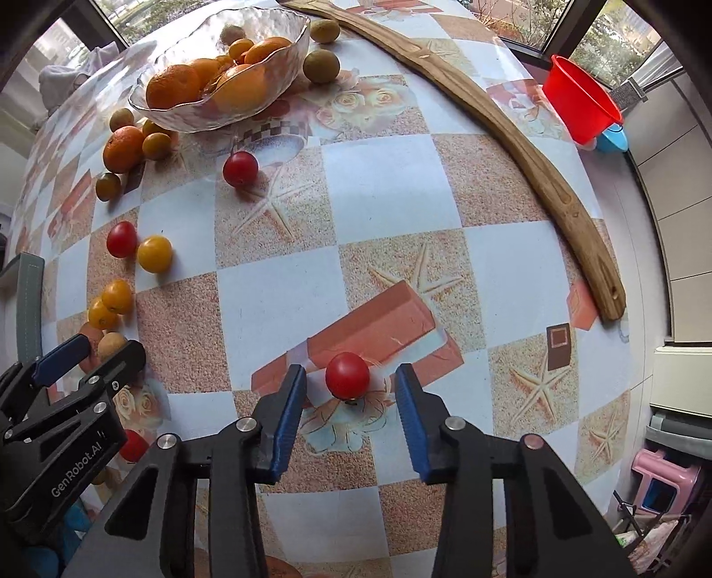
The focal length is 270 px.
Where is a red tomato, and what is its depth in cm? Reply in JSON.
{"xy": [347, 375], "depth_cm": 11.2}
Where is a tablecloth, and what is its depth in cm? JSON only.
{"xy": [382, 187], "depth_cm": 13.5}
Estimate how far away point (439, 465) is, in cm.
6.1
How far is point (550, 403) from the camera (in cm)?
12.0
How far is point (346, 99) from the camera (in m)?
0.142
